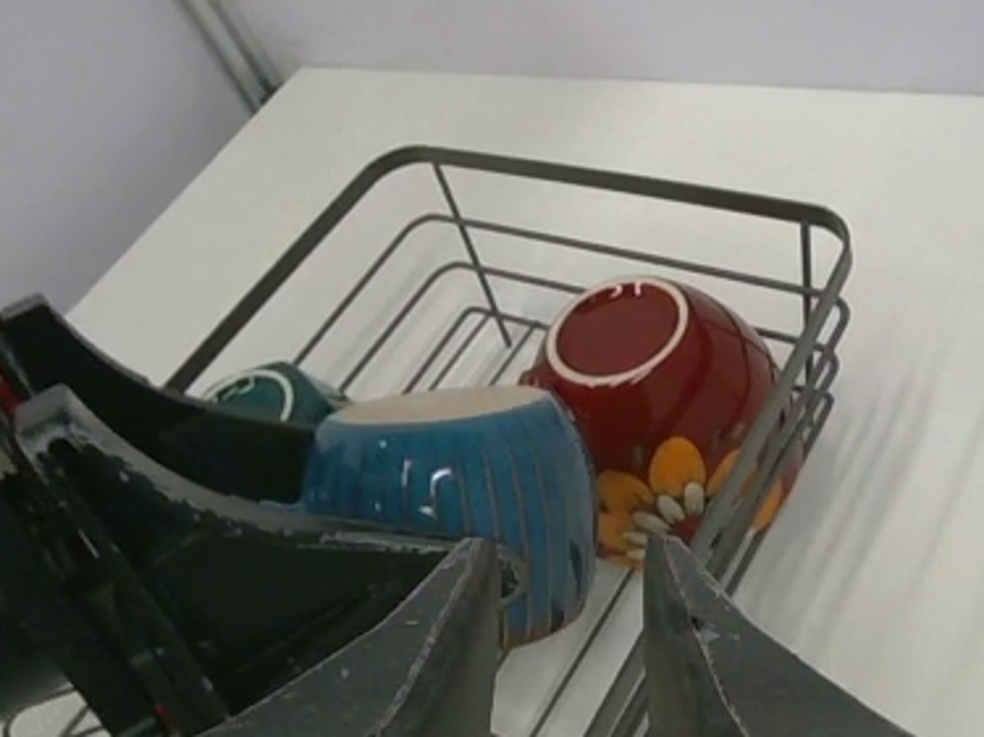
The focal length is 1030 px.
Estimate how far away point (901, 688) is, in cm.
37.6
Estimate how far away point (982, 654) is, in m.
0.374
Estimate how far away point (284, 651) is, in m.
0.234
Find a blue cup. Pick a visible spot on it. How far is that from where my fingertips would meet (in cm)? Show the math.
Where the fingertips would meet: pixel (569, 560), depth ~ 14.9 cm
Blue cup: pixel (442, 462), depth ~ 26.6 cm
Ahead = object depth - fingertip depth = 26.6 - 14.9 = 11.7 cm
Right of the fingertips ~ -3.6 cm
Down from the fingertips ~ -0.9 cm
Distance = sqrt(ahead**2 + right**2 + down**2) = sqrt(11.7**2 + (-3.6)**2 + (-0.9)**2) = 12.3 cm
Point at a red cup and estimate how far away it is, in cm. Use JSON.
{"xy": [662, 373], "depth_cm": 36.7}
